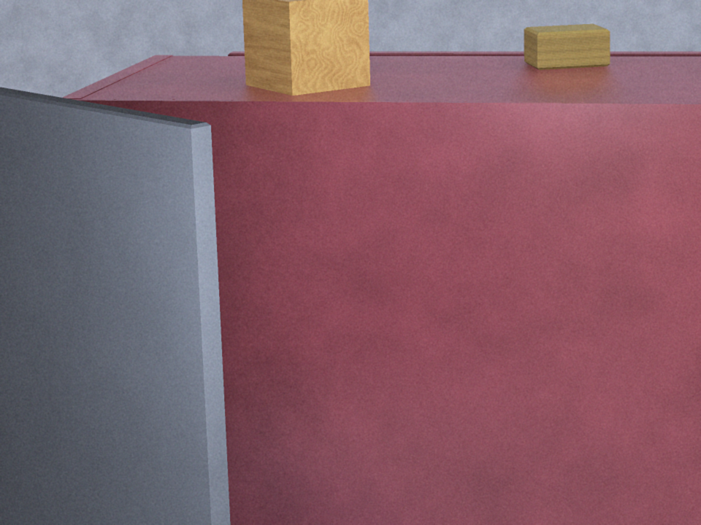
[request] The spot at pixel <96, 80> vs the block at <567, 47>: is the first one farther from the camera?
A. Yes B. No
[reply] A
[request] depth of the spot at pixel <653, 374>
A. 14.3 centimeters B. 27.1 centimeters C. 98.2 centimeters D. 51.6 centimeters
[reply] C
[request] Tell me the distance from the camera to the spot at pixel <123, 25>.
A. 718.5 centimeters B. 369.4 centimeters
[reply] B
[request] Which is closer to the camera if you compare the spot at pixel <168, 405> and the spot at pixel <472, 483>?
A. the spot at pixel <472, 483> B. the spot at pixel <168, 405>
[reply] B
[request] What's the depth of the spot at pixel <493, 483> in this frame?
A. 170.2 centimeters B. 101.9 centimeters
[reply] B
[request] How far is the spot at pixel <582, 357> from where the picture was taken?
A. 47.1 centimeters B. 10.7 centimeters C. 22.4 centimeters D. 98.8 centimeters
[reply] D
